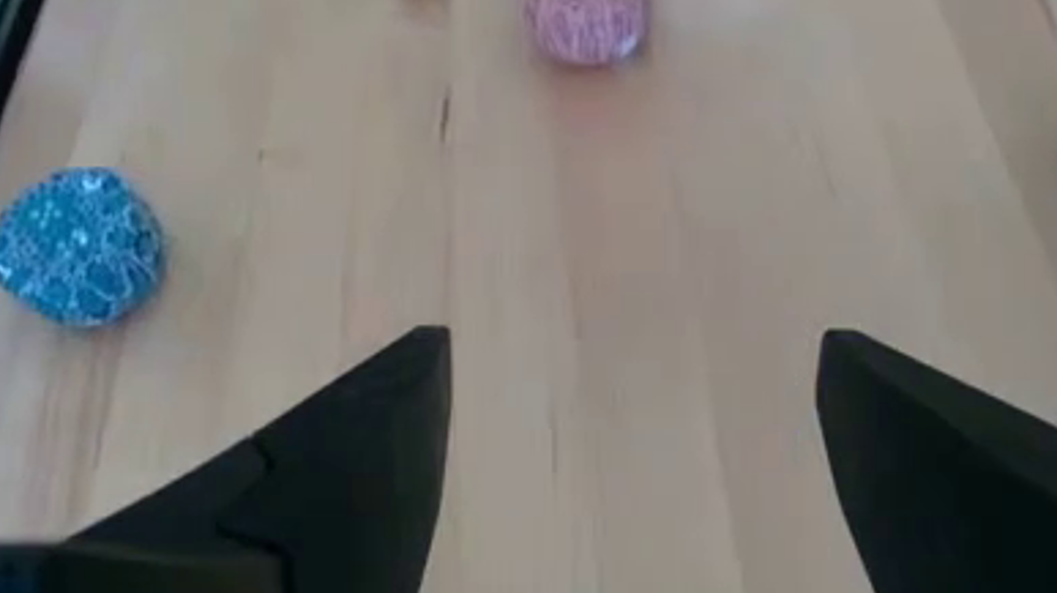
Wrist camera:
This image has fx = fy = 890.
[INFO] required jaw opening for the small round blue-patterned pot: 6.5 centimetres
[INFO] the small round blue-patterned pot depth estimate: 34.8 centimetres
